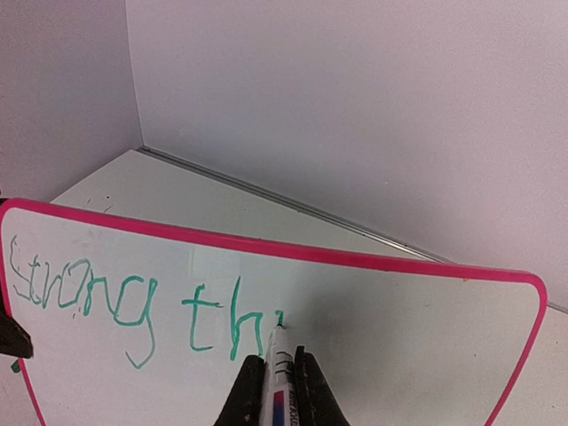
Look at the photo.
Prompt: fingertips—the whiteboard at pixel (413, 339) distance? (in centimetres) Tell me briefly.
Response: Around 7.7 cm, I'd say.

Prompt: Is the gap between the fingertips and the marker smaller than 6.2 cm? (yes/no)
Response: Yes.

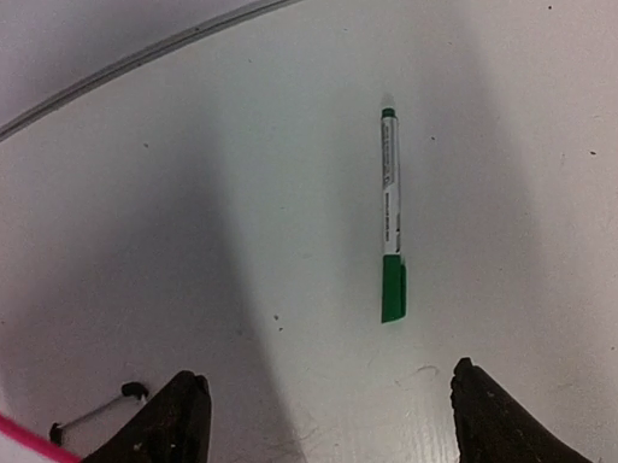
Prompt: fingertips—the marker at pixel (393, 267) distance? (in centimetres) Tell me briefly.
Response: Around 16.7 cm, I'd say.

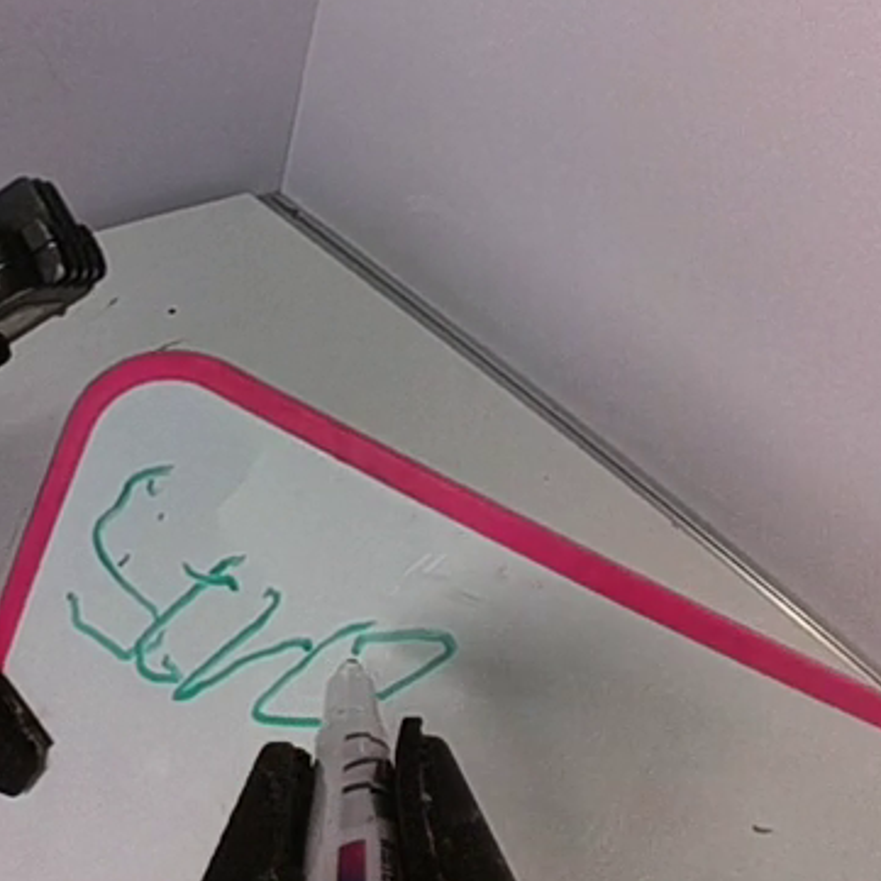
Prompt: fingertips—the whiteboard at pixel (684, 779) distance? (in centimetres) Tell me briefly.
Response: Around 9.3 cm, I'd say.

